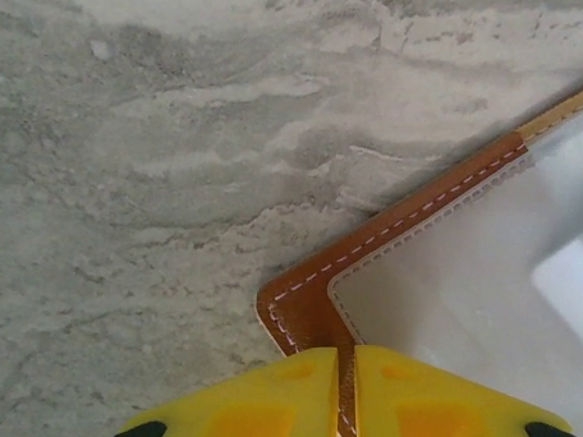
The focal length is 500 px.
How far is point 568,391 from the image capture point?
0.101m

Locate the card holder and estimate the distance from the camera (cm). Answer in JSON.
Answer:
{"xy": [307, 299], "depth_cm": 9.0}

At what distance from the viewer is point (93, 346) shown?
90 mm

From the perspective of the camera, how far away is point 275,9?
0.261ft

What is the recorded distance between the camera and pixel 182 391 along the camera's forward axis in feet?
0.311

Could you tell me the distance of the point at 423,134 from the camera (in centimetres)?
8.9

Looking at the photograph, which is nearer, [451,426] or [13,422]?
[451,426]

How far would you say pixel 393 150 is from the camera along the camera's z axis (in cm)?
8.9

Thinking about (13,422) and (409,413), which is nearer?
(409,413)

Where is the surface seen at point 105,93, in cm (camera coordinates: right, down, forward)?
(-2.9, -1.9, 7.9)

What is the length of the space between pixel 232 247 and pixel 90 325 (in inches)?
1.06

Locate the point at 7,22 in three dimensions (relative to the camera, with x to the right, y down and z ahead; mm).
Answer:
(-41, -29, 75)

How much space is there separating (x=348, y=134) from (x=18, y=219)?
2.16 inches

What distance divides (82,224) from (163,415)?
0.112ft

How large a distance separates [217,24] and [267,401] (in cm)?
5.7

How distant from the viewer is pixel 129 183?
3.30 inches

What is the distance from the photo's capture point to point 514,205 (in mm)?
91
